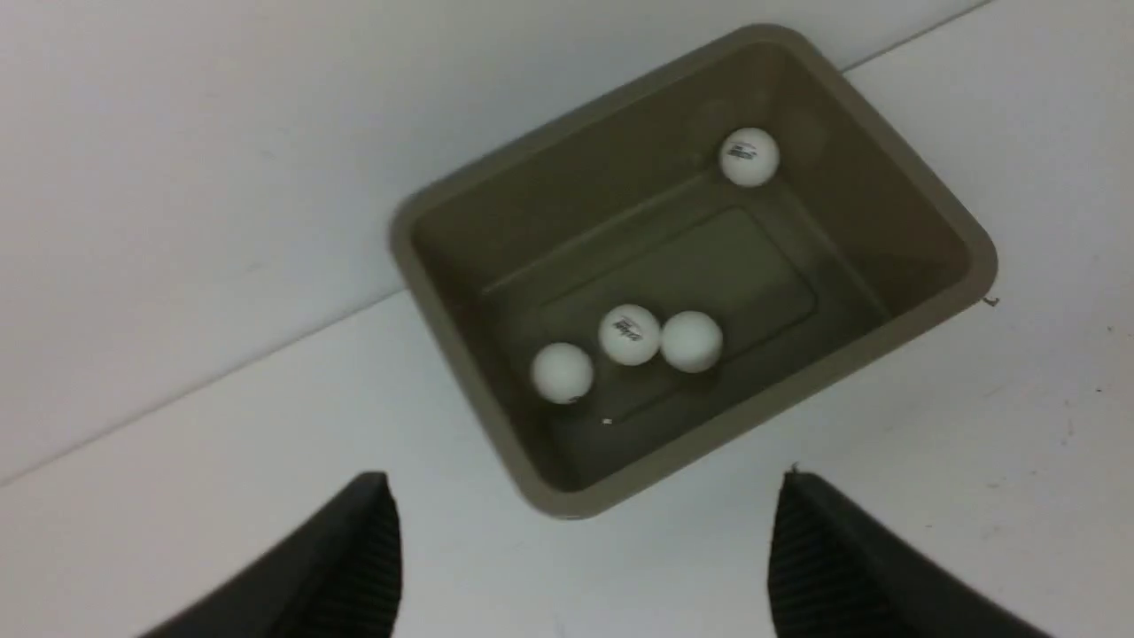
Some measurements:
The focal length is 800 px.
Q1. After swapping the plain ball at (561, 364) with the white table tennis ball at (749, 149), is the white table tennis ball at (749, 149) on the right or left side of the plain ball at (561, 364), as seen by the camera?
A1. left

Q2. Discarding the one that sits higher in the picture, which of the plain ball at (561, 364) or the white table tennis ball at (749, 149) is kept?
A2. the plain ball

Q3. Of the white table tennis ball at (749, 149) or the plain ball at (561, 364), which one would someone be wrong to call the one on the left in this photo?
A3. the white table tennis ball

